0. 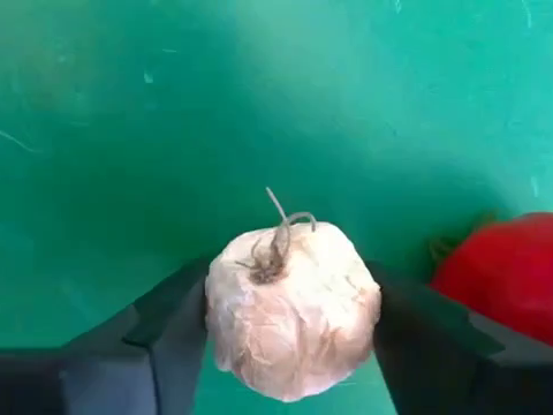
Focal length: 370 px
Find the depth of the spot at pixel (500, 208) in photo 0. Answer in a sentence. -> It's about 134mm away.
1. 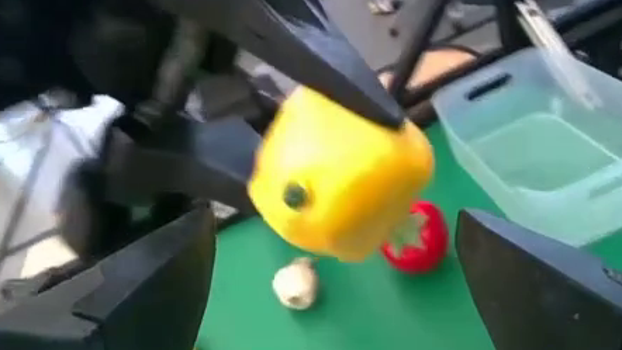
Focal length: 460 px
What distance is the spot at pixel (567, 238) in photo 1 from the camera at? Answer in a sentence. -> It's 395mm away.
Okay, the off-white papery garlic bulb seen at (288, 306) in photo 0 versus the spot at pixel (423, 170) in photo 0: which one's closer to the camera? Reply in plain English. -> The off-white papery garlic bulb seen at (288, 306) in photo 0, it seems.
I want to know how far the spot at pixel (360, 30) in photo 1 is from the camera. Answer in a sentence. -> It's about 2919mm away.
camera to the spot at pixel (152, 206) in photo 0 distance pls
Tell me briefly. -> Somewhere near 101mm.
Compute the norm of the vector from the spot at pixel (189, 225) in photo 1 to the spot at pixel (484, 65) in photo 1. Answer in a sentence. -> That's roughly 623mm.
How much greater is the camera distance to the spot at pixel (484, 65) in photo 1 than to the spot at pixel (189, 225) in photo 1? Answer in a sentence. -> Depth difference is 539mm.
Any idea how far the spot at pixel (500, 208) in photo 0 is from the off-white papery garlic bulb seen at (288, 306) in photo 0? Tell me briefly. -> Looks like 94mm.
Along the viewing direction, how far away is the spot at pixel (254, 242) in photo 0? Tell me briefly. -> Depth: 92mm.
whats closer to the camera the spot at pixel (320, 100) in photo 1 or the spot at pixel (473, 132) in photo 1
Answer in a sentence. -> It's the spot at pixel (320, 100) in photo 1.
